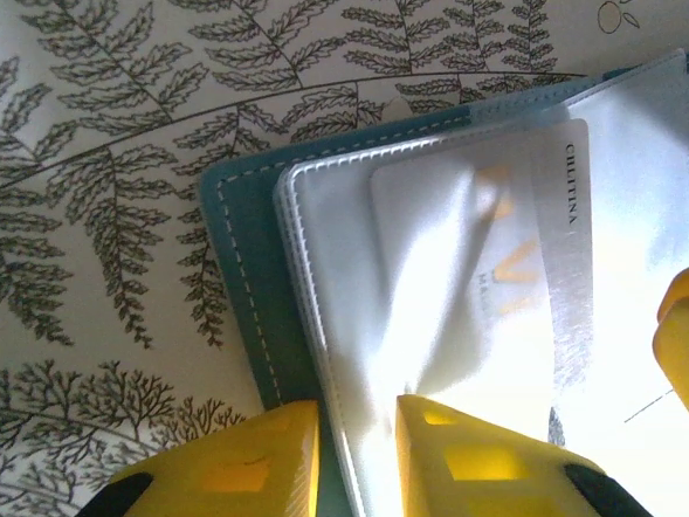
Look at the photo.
**Question:** If I'm looking through this camera, how far away is pixel 307,285? Tell me briefly.
**Answer:** It's 8.5 centimeters away.

**Question:** At what distance from the camera does pixel 15,228 appear? Tell me briefly.
**Answer:** It's about 7.3 centimeters away.

**Question:** Is it pixel 393,20 or pixel 546,425 that's closer to the camera? Tell me briefly.
**Answer:** Pixel 393,20.

**Question:** What's the depth to pixel 82,49? Tell me briefly.
**Answer:** Pixel 82,49 sits about 7.2 centimeters away.

**Question:** What depth would a depth sensor at the camera report for pixel 290,176? Tell me briefly.
**Answer:** Maybe 8.0 centimeters.

**Question:** I want to know how far pixel 154,16 is from the camera. Tell me briefly.
**Answer:** The depth is 7.5 centimeters.

**Question:** distance pixel 154,16 and pixel 82,49
Tell me briefly.
**Answer:** Estimated: 1.3 centimeters.

